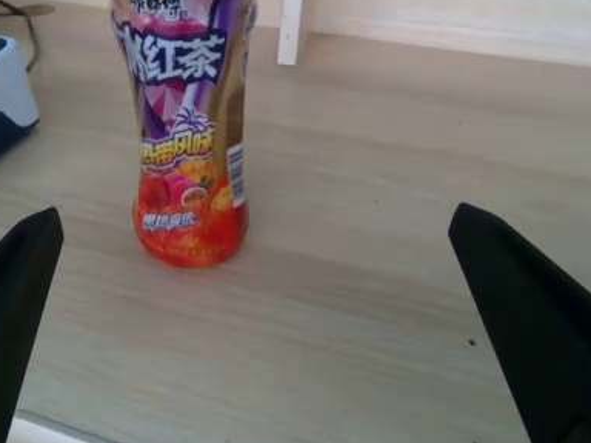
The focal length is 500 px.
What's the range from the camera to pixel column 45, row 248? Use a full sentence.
Measured from the camera, pixel column 45, row 248 is 104 millimetres away.
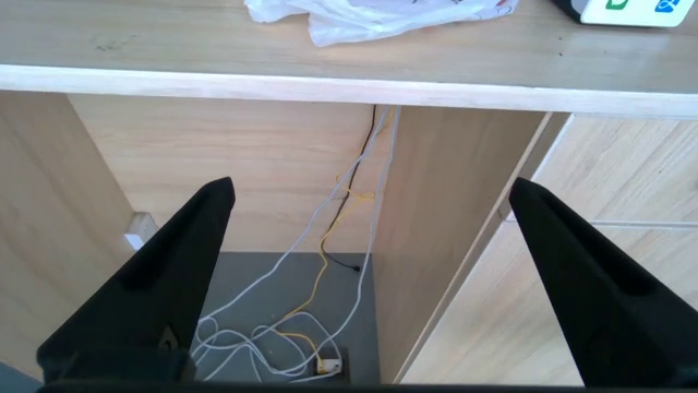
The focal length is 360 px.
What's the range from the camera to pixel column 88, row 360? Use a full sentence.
Measured from the camera, pixel column 88, row 360 is 64 millimetres away.
